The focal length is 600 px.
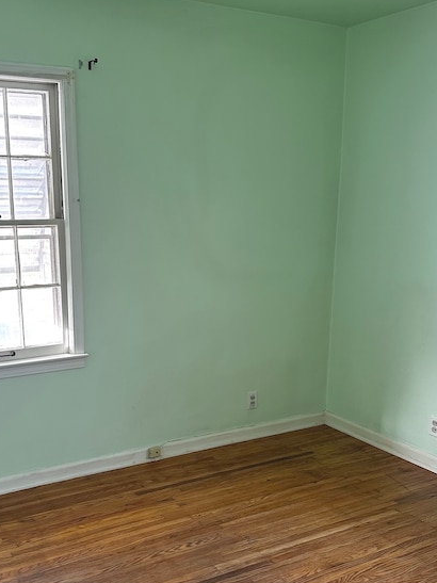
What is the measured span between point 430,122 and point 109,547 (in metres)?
2.91

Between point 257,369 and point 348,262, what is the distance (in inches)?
38.2

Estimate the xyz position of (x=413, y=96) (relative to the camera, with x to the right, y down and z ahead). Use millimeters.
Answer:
(1135, -1133, 3735)

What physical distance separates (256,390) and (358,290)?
0.97 m

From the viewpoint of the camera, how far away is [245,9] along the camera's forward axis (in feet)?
12.1

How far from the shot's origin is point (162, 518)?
298 cm

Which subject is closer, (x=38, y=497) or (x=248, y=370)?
(x=38, y=497)

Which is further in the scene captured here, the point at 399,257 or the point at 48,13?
the point at 399,257

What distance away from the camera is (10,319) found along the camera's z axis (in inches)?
125

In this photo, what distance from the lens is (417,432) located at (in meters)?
3.75

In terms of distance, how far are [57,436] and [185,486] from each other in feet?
2.60

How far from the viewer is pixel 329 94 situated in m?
4.16

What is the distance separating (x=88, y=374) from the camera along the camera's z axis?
134 inches

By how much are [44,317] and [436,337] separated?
2.28 meters

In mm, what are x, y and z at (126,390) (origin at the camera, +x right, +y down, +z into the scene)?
(-552, 595, 3545)

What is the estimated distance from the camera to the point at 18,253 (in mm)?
3177

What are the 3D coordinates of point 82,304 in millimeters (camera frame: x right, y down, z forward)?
(-759, 73, 3332)

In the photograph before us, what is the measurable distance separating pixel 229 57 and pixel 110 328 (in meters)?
1.75

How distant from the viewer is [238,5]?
3.63 meters

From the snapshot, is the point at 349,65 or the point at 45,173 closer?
the point at 45,173

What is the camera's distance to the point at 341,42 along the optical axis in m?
4.17
